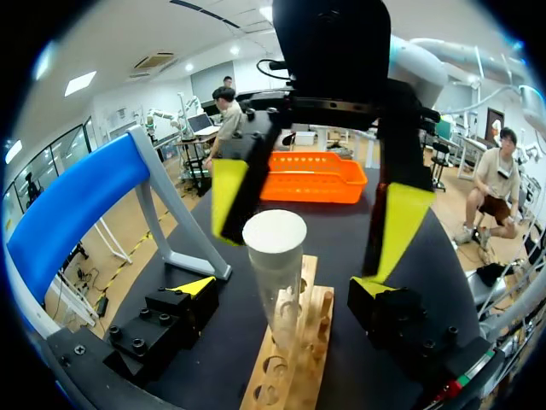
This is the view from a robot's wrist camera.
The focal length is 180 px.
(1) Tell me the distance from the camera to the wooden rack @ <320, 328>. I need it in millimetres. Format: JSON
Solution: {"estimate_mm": 197}
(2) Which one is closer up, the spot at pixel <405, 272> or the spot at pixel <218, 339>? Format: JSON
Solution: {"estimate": "spot at pixel <218, 339>"}
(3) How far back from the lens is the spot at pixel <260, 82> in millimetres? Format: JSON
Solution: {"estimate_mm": 4133}
